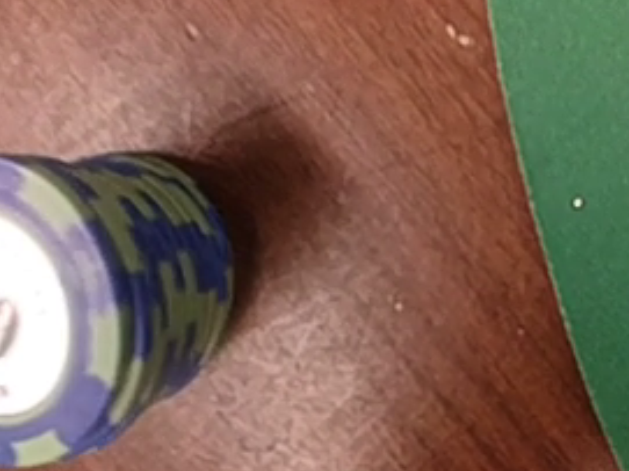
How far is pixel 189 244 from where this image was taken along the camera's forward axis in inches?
4.40

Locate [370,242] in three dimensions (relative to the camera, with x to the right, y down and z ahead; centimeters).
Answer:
(0.9, 0.1, 12.5)

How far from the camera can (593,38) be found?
112 millimetres

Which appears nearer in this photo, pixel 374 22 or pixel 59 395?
pixel 59 395

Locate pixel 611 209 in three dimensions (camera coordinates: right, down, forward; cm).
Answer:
(4.5, -0.5, 11.4)

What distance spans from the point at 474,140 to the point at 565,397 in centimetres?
4.4

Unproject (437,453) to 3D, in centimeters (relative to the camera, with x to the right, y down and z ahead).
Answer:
(2.0, 3.7, 12.8)

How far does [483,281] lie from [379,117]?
0.101ft

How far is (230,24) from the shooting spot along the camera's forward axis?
0.126 metres

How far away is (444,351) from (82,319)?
61mm

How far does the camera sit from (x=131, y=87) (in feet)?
0.430

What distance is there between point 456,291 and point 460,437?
25mm

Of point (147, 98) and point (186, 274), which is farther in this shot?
point (147, 98)

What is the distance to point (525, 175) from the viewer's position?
11.7 centimetres

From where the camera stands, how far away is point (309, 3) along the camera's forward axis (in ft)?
0.402

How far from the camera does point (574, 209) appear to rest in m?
0.116

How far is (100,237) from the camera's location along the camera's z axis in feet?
0.289

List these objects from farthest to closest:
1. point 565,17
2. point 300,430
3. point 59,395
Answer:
point 300,430 > point 565,17 > point 59,395

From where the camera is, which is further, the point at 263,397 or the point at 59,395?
the point at 263,397

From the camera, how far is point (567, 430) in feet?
0.401

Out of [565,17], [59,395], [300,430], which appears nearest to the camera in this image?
[59,395]

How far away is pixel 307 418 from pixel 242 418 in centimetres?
1.2
